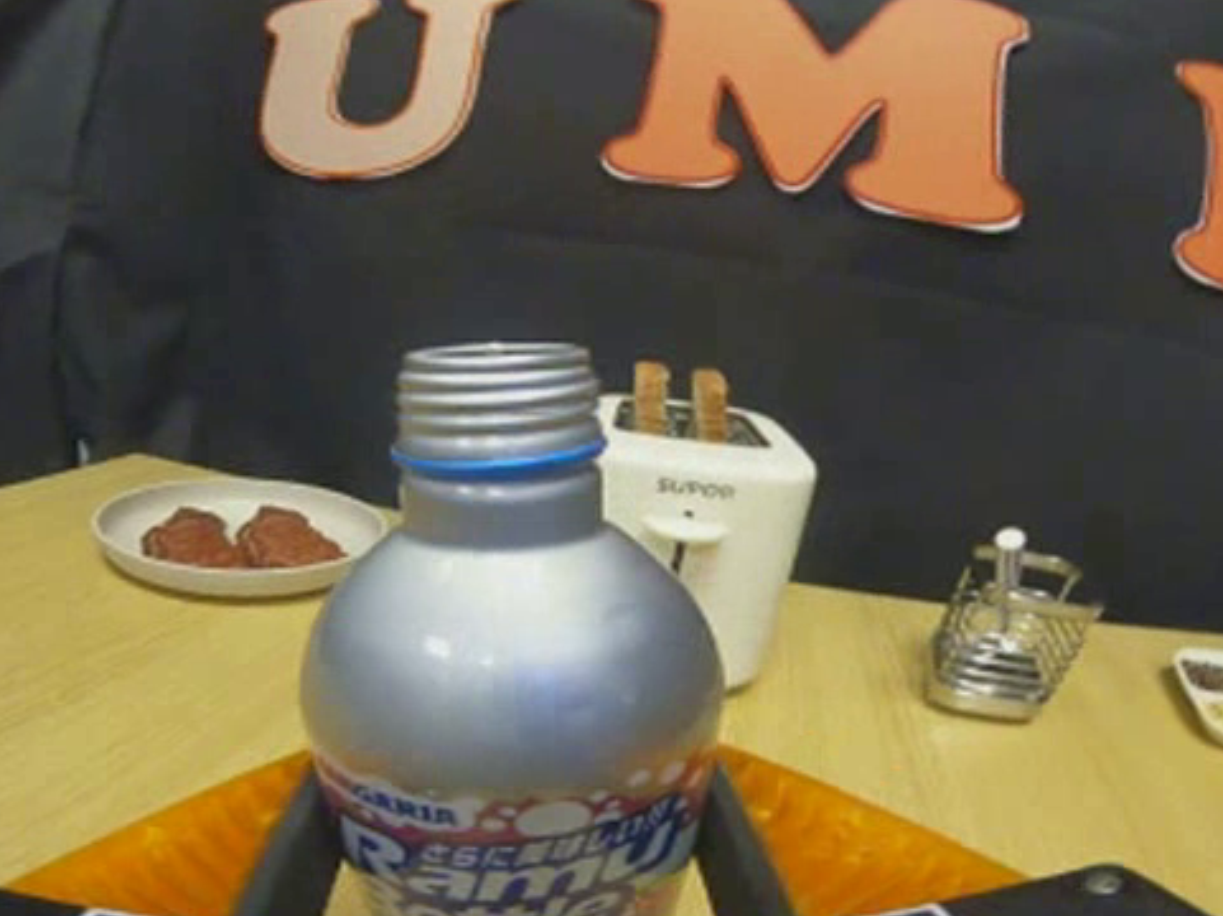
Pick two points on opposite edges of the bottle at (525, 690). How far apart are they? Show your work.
Actual size ≈ 6.1 cm
Edge pixels: (301, 690), (720, 690)
Size in the image = 720 − 301 = 419 px
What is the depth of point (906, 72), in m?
0.55
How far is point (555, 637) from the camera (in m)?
0.11
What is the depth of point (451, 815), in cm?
10.6
